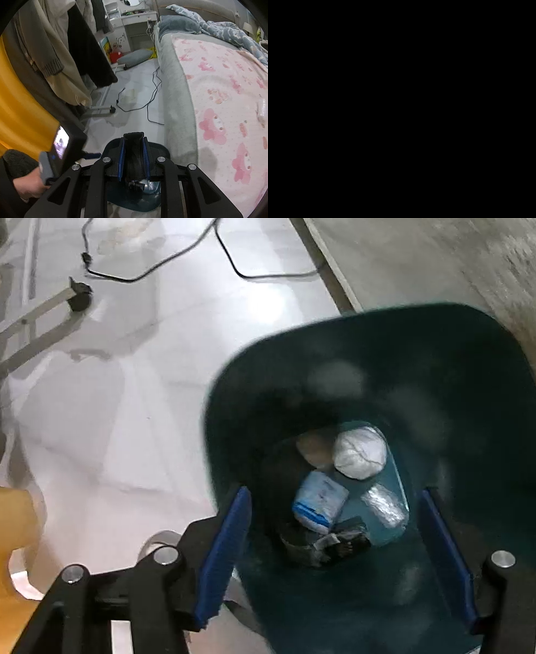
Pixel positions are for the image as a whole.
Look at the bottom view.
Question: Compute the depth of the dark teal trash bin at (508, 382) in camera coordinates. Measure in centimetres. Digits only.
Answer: 19.5

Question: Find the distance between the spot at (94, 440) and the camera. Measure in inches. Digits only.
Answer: 18.3

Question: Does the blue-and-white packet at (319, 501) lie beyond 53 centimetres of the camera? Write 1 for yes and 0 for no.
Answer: 0

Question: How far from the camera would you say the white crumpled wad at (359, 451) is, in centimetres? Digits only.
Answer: 41.7

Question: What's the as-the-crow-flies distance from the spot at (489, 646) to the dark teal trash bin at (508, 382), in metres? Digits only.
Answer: 0.214

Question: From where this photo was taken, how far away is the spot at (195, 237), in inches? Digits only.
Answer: 20.5

